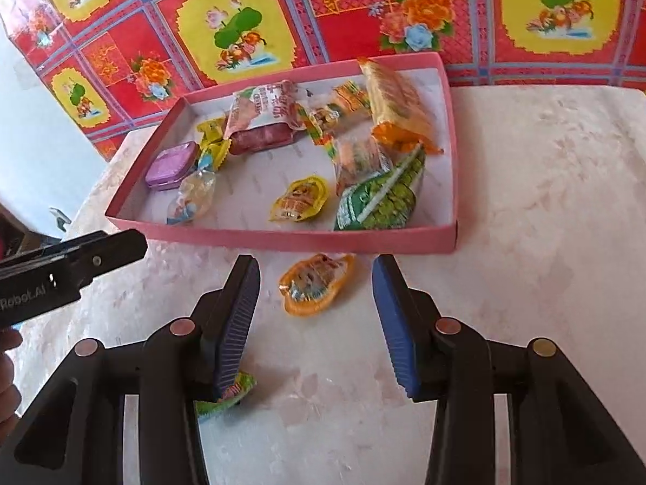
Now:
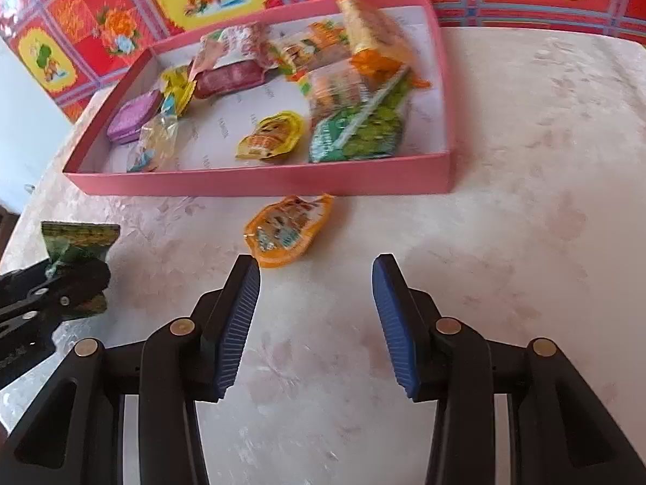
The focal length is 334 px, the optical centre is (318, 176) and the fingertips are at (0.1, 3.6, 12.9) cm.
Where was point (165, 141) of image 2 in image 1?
[203, 195]
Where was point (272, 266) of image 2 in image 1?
[302, 315]
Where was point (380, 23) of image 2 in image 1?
[398, 90]
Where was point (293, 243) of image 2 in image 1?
[321, 296]
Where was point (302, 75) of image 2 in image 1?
[328, 139]
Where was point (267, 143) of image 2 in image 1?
[297, 207]
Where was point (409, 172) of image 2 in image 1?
[419, 238]
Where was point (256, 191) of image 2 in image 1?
[288, 248]
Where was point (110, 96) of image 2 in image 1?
[147, 144]
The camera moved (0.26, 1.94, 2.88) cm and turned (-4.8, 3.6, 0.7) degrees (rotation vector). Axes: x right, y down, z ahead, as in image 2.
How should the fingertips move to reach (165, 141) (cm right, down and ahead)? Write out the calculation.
Same point in image 1: (203, 195)
Lens distortion: too large to triangulate
Depth ≈ 21.8 cm
Right of the camera ≈ -10.8 cm
Down from the camera ≈ -2.5 cm
Offset = (right, down, depth) − fingertips = (-10.8, -2.5, 21.8) − (0.1, 3.6, 12.9) = (-10.9, -6.1, 8.9) cm
If I closed now, would that point be between the fingertips? no
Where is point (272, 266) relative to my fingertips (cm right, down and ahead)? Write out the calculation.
Same point in image 1: (302, 315)
Lens distortion: too large to triangulate
Depth ≈ 14.1 cm
Right of the camera = (x − centre x) × depth / focal length = (272 − 318) × 14.1 / 334 = -1.9 cm
Down from the camera = (y − centre y) × depth / focal length = (266 − 176) × 14.1 / 334 = 3.8 cm
Offset = (right, down, depth) − fingertips = (-1.9, 3.8, 14.1) − (0.1, 3.6, 12.9) = (-2.0, 0.2, 1.2) cm
If I closed now, would that point be between the fingertips? maybe
